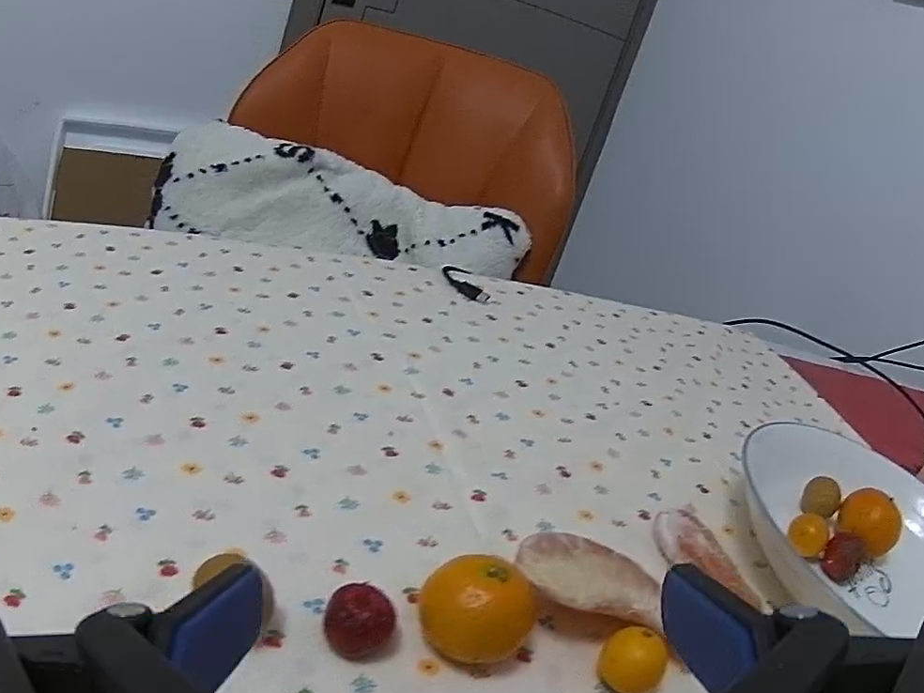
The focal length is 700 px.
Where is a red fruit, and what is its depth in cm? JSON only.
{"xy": [360, 618], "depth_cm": 21.0}
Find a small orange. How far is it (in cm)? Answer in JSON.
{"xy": [632, 661], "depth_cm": 22.7}
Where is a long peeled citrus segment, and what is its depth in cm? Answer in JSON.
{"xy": [589, 590], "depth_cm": 23.8}
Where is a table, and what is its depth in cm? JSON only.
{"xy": [115, 381], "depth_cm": 29.4}
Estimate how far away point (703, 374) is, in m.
0.516
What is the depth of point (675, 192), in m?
1.492
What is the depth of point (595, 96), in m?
1.700
